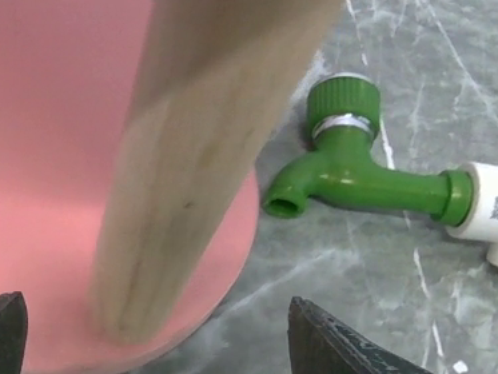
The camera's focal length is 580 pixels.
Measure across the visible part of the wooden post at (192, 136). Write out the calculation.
True size ≈ 2.8 cm
Edge pixels: (131, 103), (249, 168)
Size in the image = √((249 - 131)² + (168 - 103)²) = 135 px
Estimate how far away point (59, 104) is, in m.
0.25
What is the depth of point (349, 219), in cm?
29.6
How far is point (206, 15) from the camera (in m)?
0.09
